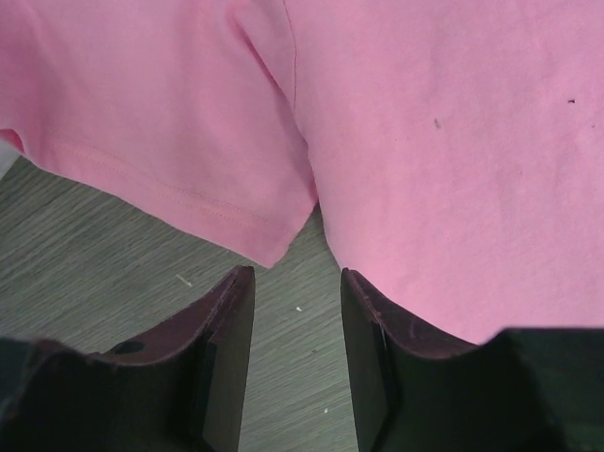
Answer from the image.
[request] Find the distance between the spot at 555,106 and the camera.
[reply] 6.9in.
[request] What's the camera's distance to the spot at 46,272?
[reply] 8.8in.
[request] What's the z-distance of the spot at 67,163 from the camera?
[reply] 7.9in.
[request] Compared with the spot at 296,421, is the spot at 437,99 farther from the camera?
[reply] Nope.
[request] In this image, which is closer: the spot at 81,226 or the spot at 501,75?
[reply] The spot at 501,75.
